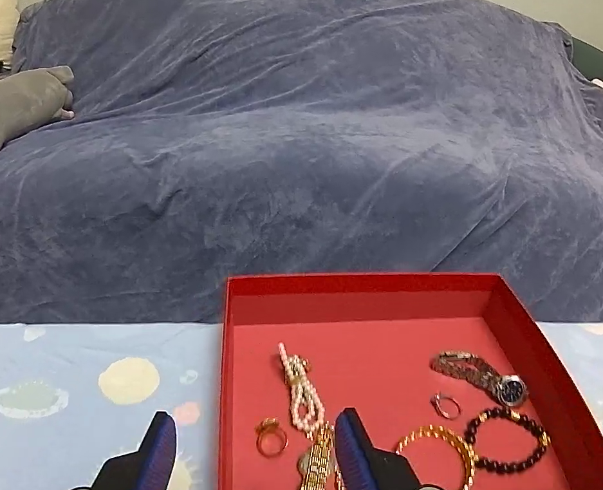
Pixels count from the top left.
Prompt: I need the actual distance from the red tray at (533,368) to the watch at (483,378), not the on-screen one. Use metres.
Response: 0.045 m

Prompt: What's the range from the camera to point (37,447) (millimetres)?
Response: 199 mm

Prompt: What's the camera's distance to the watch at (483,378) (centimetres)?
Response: 27.4 cm

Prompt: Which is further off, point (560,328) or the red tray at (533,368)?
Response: Point (560,328)

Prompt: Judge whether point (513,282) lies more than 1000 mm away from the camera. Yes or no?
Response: No

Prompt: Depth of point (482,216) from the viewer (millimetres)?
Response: 771 mm

